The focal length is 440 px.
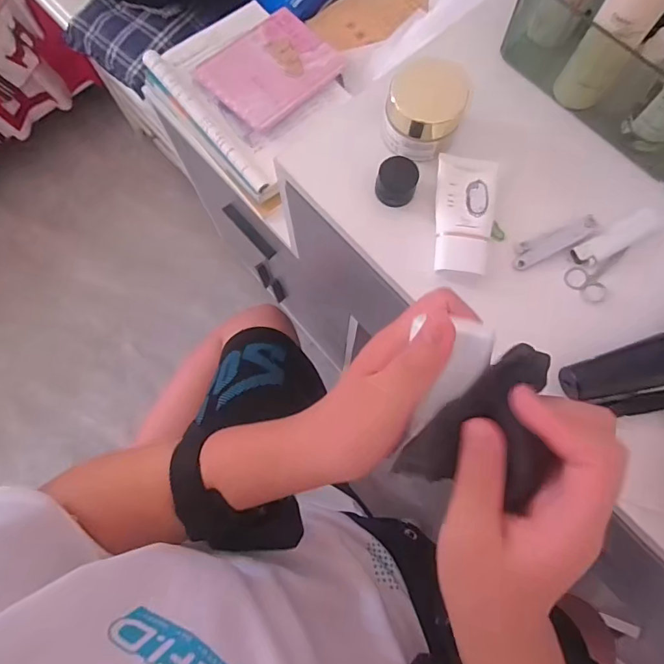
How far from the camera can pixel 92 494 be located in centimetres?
29.8

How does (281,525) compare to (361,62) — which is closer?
(281,525)

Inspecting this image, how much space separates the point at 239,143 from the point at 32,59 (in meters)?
0.818

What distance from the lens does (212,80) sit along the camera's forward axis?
1.909 ft

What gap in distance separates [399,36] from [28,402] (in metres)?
1.192

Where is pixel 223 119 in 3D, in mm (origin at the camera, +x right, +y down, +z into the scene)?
(-141, -277, 569)

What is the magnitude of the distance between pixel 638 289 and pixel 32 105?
4.402ft

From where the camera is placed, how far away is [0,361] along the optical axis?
3.570 ft

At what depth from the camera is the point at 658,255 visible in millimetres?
370

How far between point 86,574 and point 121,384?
0.984m

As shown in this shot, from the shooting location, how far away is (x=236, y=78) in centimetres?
58.1

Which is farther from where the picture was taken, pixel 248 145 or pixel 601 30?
pixel 248 145

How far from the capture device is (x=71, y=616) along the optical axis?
0.192 meters

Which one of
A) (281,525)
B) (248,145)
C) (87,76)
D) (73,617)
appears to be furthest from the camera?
(87,76)

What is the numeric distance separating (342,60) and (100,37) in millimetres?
407

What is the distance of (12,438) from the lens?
1.149 m

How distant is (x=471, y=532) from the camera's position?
223mm

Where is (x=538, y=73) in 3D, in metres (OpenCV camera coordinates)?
(0.194, -0.244, 0.409)

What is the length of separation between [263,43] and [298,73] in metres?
0.067

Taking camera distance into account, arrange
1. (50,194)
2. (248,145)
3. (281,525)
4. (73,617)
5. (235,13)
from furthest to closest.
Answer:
(50,194), (235,13), (248,145), (281,525), (73,617)

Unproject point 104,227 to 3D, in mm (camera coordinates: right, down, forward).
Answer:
(-658, -302, 1280)

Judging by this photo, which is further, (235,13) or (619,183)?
(235,13)

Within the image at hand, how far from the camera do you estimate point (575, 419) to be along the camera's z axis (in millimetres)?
212
